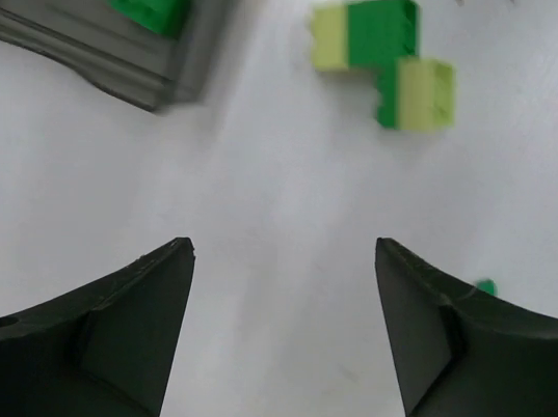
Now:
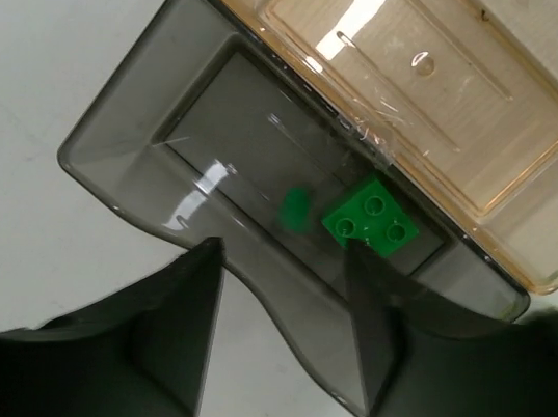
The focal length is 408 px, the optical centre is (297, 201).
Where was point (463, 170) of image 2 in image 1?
out of view
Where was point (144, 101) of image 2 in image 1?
out of view
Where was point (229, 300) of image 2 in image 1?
[97, 123]
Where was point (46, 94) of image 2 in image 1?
out of view
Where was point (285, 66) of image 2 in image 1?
out of view
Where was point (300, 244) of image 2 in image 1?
[125, 49]
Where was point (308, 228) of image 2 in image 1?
[125, 34]
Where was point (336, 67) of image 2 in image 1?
out of view
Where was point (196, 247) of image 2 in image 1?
on the gripper
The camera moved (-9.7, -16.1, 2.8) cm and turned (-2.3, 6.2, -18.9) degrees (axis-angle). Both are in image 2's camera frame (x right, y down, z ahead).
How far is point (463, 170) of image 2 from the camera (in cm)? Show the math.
Match in image 1: out of view, so can't triangulate
Depth by eye ≈ 19.3 cm
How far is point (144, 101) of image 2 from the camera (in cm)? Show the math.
Match in image 1: out of view, so can't triangulate
Depth by eye ≈ 16.0 cm
